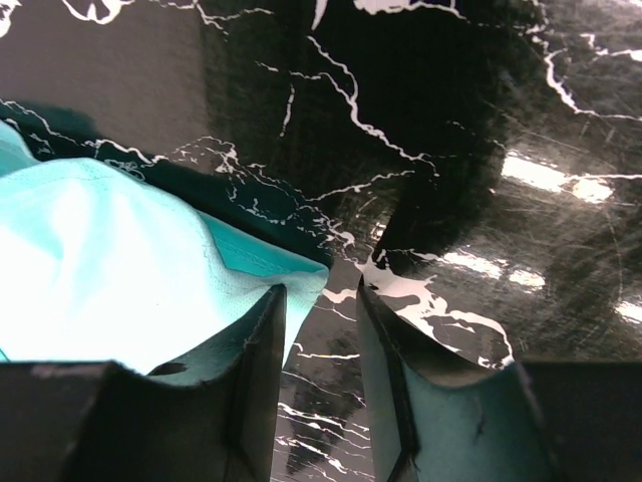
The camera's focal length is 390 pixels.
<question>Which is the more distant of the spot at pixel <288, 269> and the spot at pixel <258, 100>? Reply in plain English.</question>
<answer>The spot at pixel <288, 269>.</answer>
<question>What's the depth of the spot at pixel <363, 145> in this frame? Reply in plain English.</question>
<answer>About 109 millimetres from the camera.</answer>
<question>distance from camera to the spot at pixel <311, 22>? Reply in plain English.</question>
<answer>Roughly 92 millimetres.</answer>
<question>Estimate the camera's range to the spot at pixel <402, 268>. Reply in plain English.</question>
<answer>About 136 millimetres.</answer>
